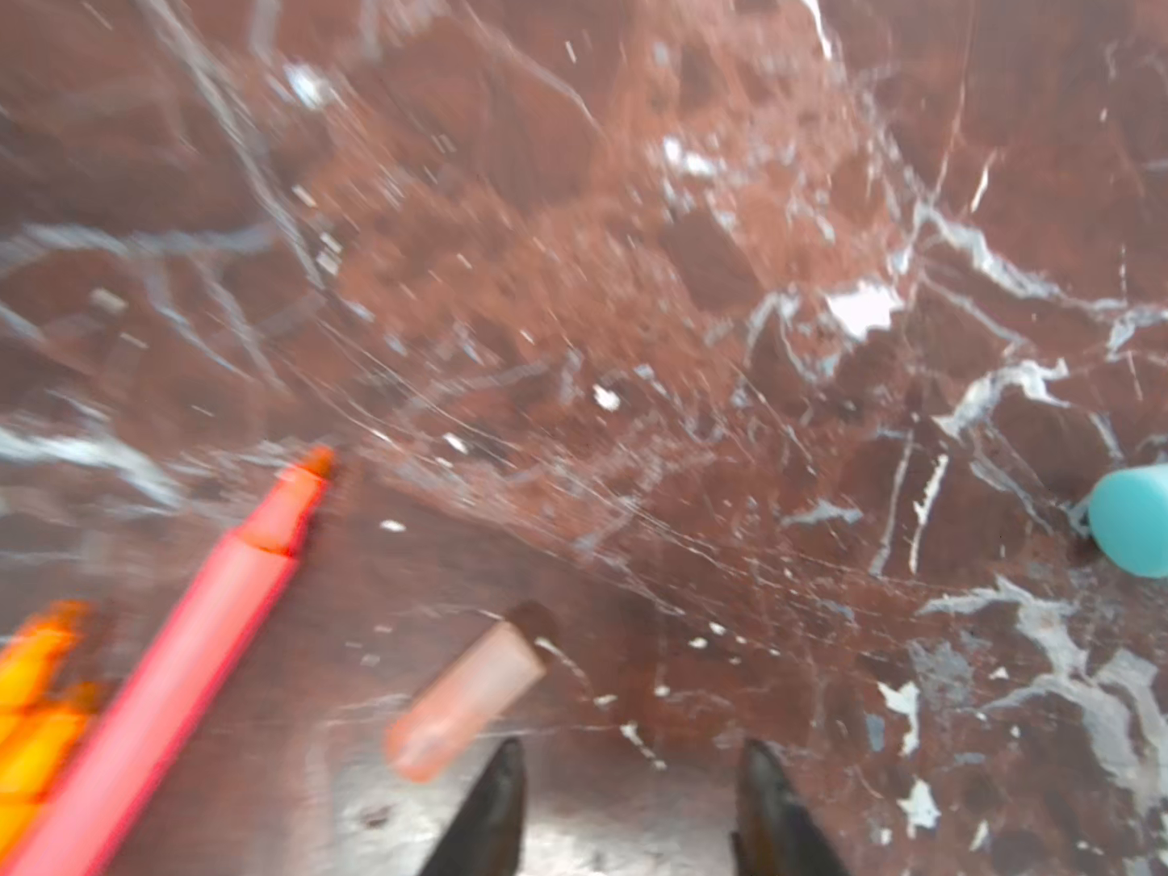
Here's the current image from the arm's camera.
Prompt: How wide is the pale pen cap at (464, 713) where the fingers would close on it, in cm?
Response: Somewhere near 1.6 centimetres.

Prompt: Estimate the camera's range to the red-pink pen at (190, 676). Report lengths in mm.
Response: That's 125 millimetres.

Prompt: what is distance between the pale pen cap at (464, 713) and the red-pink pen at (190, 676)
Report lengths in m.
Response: About 0.062 metres.

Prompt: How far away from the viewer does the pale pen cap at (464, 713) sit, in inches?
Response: The pale pen cap at (464, 713) sits about 5.2 inches away.

